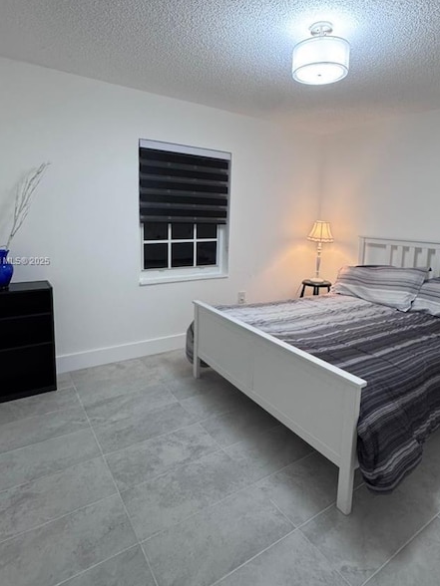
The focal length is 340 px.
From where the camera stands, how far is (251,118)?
3.51 metres

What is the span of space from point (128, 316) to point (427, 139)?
10.9 feet

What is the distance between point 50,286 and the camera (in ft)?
8.75

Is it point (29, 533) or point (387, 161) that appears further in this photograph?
point (387, 161)

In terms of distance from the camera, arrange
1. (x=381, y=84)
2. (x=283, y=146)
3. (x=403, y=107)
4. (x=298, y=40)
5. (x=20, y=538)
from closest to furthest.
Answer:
(x=20, y=538) < (x=298, y=40) < (x=381, y=84) < (x=403, y=107) < (x=283, y=146)

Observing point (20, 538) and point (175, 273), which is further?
point (175, 273)

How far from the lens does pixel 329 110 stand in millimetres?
3142

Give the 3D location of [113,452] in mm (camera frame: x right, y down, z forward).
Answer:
(-605, 903, 2111)

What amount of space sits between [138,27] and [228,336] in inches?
80.1

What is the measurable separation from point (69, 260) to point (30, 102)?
1238 millimetres

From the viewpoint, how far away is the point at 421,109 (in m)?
2.98

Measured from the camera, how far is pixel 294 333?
230 cm

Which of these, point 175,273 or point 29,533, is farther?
point 175,273

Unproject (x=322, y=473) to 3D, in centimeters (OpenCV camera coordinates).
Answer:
(56, 96, 193)

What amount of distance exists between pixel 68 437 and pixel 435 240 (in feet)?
11.2

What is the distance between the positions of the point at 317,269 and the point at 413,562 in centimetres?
337

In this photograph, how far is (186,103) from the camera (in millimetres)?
3129

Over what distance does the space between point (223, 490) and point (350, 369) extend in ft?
2.90

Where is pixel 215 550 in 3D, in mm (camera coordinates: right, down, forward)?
(-13, 1044, 1520)

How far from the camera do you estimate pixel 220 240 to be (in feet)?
12.4

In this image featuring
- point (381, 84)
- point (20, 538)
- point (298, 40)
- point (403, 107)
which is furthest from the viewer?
point (403, 107)

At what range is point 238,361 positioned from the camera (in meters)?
2.43

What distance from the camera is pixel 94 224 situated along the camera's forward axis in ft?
9.77
